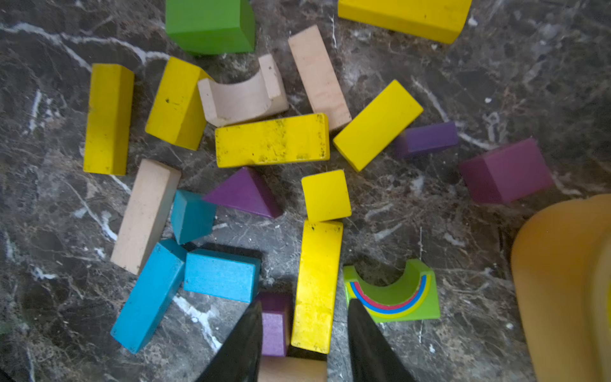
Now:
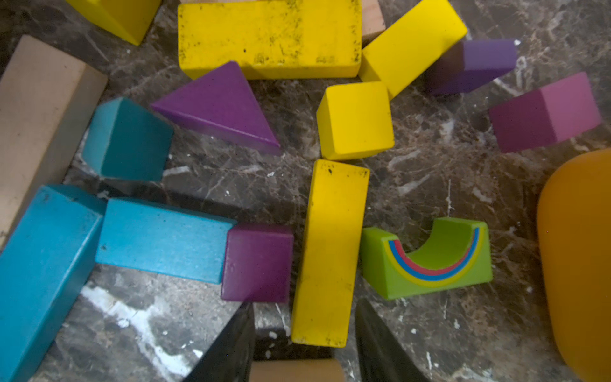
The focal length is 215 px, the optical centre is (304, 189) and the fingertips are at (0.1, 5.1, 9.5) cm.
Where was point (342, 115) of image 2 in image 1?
[313, 196]
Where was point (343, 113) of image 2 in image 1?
[313, 194]
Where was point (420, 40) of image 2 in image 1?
[379, 125]
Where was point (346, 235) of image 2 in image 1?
[326, 274]
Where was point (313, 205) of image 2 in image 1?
[302, 252]
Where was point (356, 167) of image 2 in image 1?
[332, 225]
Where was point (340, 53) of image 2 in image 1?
[312, 151]
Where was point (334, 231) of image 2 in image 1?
[317, 271]
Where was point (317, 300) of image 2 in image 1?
[306, 318]
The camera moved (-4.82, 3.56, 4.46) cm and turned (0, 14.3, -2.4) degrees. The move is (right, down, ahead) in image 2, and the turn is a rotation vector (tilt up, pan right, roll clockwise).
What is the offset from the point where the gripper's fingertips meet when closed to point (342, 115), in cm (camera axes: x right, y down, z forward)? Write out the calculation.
In image 1: (313, 196)
Lens distortion: small
Corrected for the turn = (313, 196) rotated by (0, -14.3, 2.4) degrees = (258, 195)
Shift in x = 258 − 342 = -84 px
Pixels from centre = 258 − 304 = -46 px
Depth = (focal length × move right − pixels from centre × move ahead) / shift = (215 × (-4.82) − (-46) × 4.46) / (-84) = (-1036.3 − (-205.16)) / (-84) = -831.14 / (-84) = 9.9 cm
Right of the camera ≈ 1.8 cm
Down from the camera ≈ -3.2 cm
Offset = (right, down, depth) − fingertips = (1.8, -3.2, 9.9) − (0.1, 5.1, 9.5) = (1.7, -8.3, 0.4) cm
Between the fingers? no
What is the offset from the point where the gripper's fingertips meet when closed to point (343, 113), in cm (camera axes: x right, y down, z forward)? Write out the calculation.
In image 1: (313, 194)
Lens distortion: small
Corrected for the turn = (313, 194) rotated by (0, -14.3, 2.4) degrees = (258, 193)
Shift in x = 258 − 343 = -85 px
Pixels from centre = 258 − 304 = -46 px
Depth = (focal length × move right − pixels from centre × move ahead) / shift = (215 × (-4.82) − (-46) × 4.46) / (-85) = (-1036.3 − (-205.16)) / (-85) = -831.14 / (-85) = 9.8 cm
Right of the camera ≈ 1.8 cm
Down from the camera ≈ -3.2 cm
Offset = (right, down, depth) − fingertips = (1.8, -3.2, 9.8) − (0.1, 5.1, 9.5) = (1.7, -8.3, 0.3) cm
Between the fingers? no
